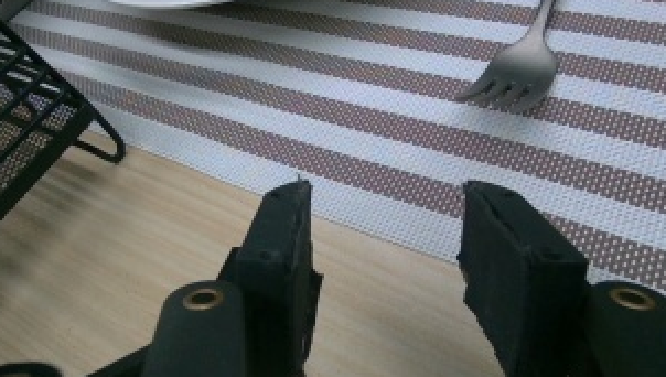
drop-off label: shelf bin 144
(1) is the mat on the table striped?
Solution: yes, it has alternating stripes.
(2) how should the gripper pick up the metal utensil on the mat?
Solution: grip it across the narrow handle and lift gently so it doesn't drag the mat.
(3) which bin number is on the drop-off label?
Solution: bin 144
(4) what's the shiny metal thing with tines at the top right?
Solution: fork
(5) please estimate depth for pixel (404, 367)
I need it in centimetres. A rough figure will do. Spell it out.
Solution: Thirteen centimetres.
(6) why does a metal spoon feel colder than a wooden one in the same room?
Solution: metal conducts heat away from your hand faster than wood does.
